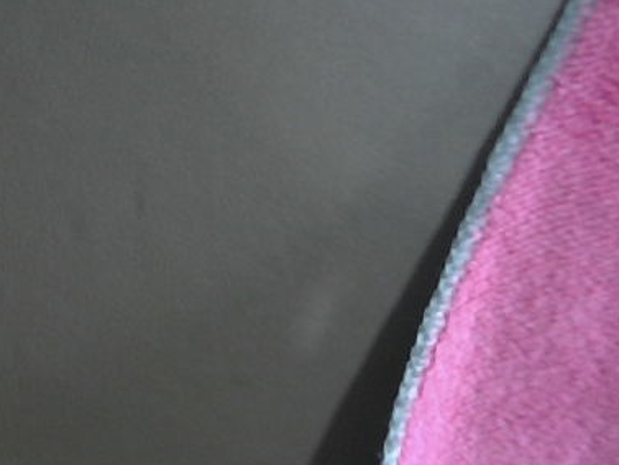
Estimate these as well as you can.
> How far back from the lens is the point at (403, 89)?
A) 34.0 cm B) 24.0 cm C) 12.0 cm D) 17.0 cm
D) 17.0 cm
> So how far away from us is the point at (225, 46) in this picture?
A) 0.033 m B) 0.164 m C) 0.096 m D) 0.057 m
B) 0.164 m
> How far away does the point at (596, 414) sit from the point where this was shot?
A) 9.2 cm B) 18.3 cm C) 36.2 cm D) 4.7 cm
B) 18.3 cm
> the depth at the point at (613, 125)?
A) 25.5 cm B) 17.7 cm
B) 17.7 cm
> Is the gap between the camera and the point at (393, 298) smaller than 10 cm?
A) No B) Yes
A) No
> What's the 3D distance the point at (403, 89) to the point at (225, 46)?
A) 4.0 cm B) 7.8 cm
A) 4.0 cm
